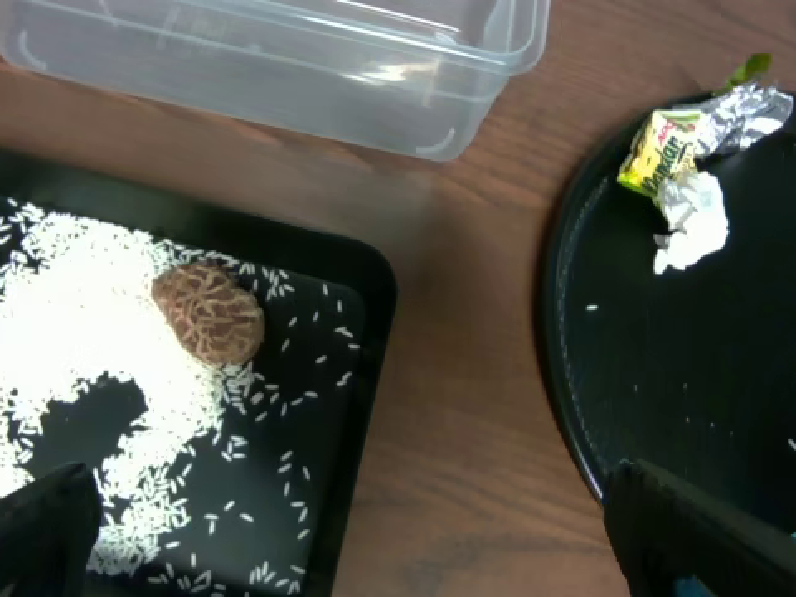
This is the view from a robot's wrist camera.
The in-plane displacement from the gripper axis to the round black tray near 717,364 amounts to 21.3 cm to the right and 9.9 cm down.
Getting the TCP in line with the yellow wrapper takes 18.6 cm to the right and 0.7 cm up.
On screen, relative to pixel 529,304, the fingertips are lower.
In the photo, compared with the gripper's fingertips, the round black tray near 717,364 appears higher.
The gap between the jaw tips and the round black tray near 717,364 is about 30.4 cm.
